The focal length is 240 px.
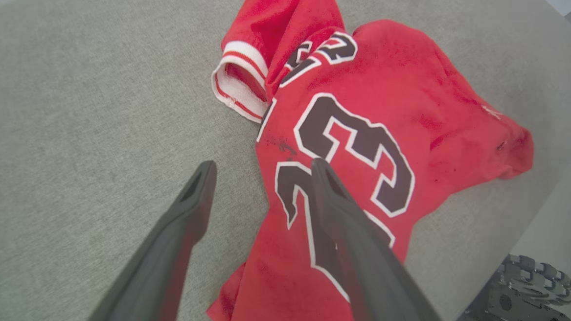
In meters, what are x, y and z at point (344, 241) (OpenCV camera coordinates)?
(0.018, 0.025, 0.075)

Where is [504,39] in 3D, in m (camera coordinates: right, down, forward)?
(0.275, -0.151, 0.290)

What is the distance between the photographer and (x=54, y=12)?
0.215 m

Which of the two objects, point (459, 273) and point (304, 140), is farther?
point (459, 273)

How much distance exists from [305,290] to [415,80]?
17.8 centimetres

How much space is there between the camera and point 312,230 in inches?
5.17

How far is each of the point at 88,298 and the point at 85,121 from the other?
12.6cm

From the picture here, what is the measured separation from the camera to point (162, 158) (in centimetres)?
17.4

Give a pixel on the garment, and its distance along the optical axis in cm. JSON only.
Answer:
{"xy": [394, 63], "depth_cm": 18.6}

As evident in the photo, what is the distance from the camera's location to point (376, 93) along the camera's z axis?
16.6 centimetres

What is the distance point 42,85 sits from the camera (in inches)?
7.14

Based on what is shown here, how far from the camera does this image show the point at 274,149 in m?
0.143

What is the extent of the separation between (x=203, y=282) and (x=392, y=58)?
0.212m

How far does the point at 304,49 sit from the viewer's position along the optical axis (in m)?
0.156

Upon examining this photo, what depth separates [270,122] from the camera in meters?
0.143

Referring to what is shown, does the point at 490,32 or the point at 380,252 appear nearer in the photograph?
the point at 380,252

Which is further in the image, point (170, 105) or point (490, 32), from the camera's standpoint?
point (490, 32)

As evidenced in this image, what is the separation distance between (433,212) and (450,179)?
1.21 inches
